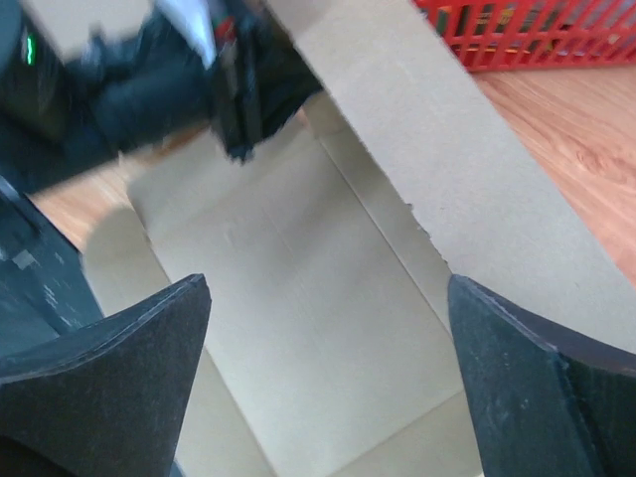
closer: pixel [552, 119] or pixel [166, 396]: Pixel [166, 396].
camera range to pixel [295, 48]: 231 millimeters.
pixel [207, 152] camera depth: 412 millimeters.
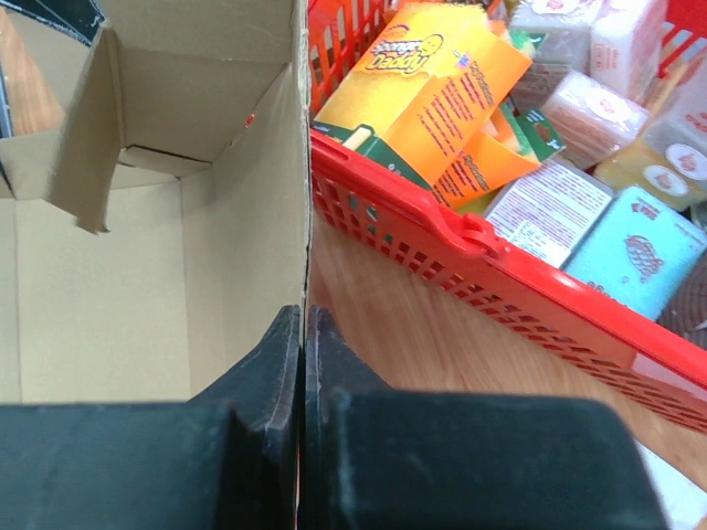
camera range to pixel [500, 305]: 379 millimeters.
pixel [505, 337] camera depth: 464 millimeters.
